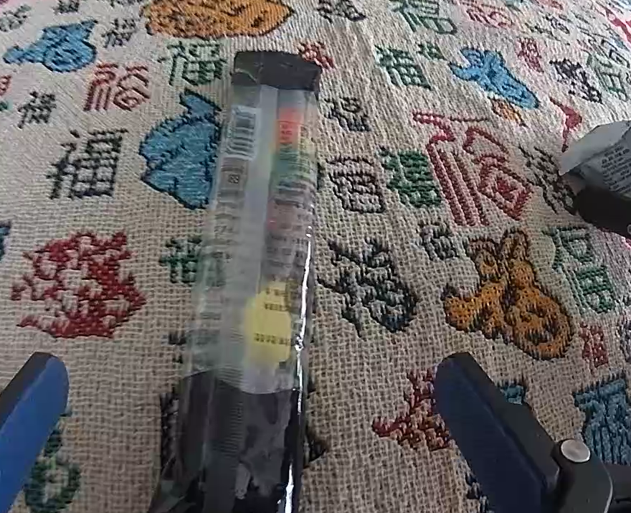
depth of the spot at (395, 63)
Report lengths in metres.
approximately 0.231 meters
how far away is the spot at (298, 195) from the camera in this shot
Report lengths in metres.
approximately 0.157 meters
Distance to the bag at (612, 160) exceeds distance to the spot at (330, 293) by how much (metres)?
approximately 0.028 meters
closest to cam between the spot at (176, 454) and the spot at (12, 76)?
the spot at (176, 454)
